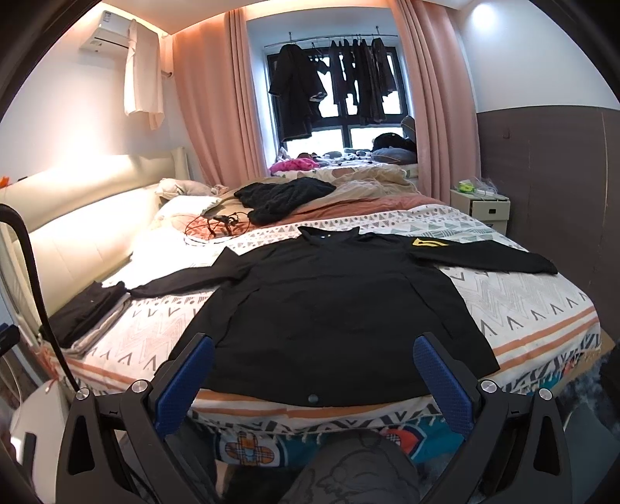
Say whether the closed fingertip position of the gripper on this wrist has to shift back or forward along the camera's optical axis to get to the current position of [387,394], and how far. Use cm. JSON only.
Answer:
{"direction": "forward", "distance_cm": 16.3}

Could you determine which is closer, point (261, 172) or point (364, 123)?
point (261, 172)

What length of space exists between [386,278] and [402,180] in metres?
1.137

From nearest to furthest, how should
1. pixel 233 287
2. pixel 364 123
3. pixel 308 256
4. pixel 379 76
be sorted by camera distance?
pixel 233 287
pixel 308 256
pixel 379 76
pixel 364 123

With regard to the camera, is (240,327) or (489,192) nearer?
(240,327)

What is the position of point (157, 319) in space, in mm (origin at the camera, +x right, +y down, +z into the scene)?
(-411, 139, 522)

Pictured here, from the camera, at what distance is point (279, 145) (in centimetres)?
261.5

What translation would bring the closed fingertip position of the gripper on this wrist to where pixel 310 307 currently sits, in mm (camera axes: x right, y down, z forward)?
(-6, 49, 362)

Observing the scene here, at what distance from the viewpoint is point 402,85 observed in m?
2.164

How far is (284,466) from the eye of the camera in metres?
0.377

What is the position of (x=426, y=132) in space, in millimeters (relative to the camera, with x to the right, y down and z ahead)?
(902, -1063, 1513)

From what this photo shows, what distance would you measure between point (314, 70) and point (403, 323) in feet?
8.269

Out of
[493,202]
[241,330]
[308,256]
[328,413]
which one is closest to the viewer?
[328,413]

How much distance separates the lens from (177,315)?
53.2cm

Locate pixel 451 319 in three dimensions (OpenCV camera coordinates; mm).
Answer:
(255, 98, 380)

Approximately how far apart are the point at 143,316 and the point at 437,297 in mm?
747

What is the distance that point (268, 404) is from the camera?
308 mm

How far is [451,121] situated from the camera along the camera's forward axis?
145.5 cm

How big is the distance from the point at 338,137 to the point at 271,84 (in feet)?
3.704

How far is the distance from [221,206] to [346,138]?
1.891m

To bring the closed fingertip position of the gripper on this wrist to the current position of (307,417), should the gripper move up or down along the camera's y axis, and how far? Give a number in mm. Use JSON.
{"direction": "down", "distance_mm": 190}

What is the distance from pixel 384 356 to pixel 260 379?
19.7 cm

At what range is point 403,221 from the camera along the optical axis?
954 mm

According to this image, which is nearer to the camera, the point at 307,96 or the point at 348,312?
the point at 348,312

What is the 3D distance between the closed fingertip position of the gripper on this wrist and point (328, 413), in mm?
247

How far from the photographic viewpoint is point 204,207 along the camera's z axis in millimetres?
1303

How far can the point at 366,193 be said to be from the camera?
132.8 cm
